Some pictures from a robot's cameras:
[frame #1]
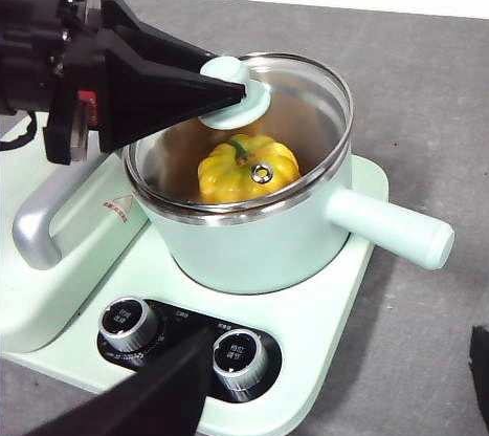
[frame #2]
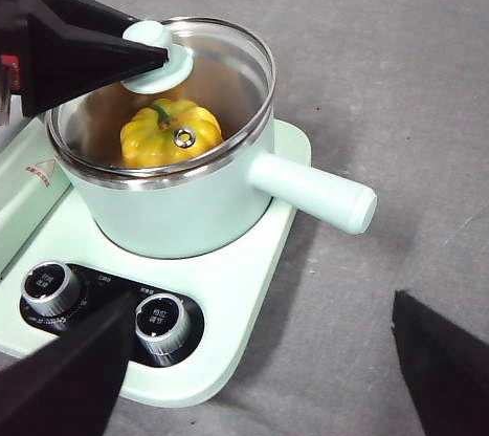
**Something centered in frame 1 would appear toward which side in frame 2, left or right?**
left

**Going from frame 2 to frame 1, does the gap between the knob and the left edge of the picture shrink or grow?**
grow

